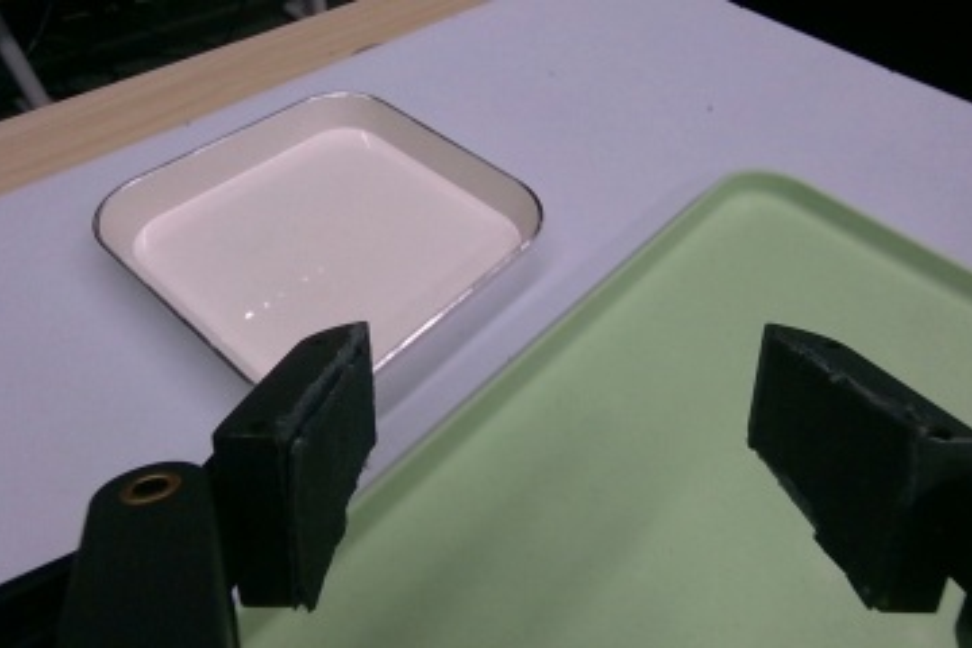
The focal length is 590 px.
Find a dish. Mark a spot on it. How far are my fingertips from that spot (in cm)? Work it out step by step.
Where the fingertips would meet: pixel (566, 357), depth ≈ 11.2 cm
Dish: pixel (317, 225), depth ≈ 27.6 cm
Forward = object depth - fingertip depth = 27.6 - 11.2 = 16.4 cm
Right of the fingertips ≈ -10.2 cm
Down from the fingertips ≈ -5.3 cm
Straight-line distance = √(forward² + right² + down²) = √(16.4² + (-10.2)² + (-5.3)²) = 20.0 cm
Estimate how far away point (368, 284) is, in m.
0.256
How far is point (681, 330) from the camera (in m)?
0.250
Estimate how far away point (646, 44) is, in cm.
41.2
